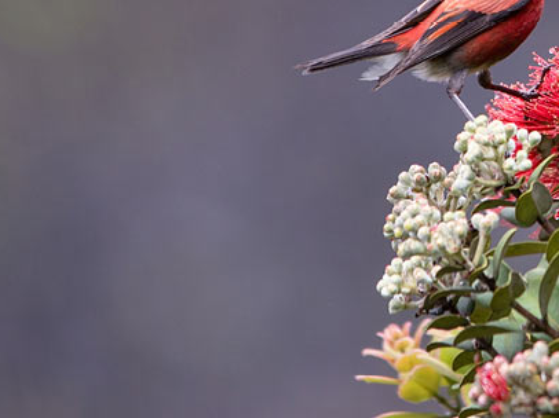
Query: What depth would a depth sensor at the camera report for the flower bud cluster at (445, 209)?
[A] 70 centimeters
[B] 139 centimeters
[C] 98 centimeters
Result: A
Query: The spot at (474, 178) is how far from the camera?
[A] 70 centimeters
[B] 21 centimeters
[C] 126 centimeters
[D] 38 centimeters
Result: A
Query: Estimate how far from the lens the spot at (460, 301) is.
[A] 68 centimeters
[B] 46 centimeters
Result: A
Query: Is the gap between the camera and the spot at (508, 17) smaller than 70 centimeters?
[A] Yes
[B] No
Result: B
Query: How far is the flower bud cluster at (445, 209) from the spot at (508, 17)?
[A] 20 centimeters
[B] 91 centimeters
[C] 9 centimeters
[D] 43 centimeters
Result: D
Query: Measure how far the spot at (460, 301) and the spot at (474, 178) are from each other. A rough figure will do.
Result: 5 centimeters
